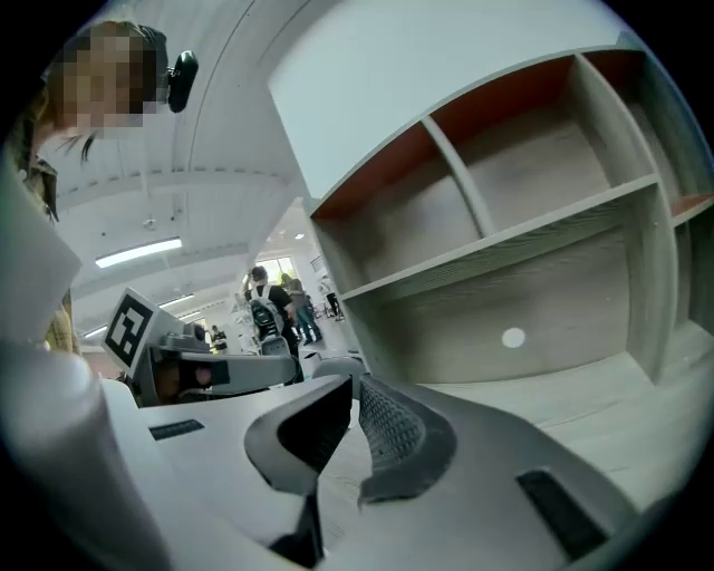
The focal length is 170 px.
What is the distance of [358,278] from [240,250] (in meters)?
3.57

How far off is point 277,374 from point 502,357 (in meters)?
0.44

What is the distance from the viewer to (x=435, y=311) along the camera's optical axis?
380 mm

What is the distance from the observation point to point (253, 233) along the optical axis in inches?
111.27

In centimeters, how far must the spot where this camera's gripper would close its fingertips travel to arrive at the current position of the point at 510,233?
23.7

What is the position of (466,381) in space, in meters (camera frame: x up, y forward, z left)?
(-0.239, 0.352, -0.279)

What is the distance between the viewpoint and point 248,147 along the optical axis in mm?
1330

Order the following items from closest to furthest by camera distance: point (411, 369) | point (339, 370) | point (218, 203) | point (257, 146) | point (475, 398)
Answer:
point (475, 398)
point (411, 369)
point (339, 370)
point (257, 146)
point (218, 203)

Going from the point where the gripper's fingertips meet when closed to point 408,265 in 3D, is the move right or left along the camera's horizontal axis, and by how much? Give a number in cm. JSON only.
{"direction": "right", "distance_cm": 13.0}

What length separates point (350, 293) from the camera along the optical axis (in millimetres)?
346

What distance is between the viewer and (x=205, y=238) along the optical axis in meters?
2.18

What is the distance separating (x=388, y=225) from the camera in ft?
1.30

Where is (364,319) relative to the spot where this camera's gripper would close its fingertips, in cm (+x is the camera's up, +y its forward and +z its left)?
(-2.3, 29.8, -2.4)

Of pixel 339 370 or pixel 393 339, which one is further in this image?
pixel 339 370

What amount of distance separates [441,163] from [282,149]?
86.52 inches

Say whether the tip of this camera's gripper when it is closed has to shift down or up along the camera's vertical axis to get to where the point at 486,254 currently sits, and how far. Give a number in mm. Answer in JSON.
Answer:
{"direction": "up", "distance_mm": 119}

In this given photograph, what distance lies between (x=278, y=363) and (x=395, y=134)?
368 mm

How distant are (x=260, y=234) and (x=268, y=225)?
1.171 ft

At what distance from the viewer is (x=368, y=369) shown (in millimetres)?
372

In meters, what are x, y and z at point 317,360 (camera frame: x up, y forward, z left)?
(-1.212, 2.647, 0.665)

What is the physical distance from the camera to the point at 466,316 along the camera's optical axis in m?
0.34

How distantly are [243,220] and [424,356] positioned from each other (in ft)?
10.13

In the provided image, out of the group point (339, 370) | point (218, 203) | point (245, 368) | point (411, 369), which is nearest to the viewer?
point (245, 368)

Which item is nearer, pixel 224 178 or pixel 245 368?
pixel 245 368

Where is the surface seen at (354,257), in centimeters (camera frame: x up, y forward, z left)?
(8.4, 44.7, 0.8)

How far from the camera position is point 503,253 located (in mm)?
262

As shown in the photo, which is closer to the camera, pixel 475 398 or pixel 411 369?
pixel 475 398
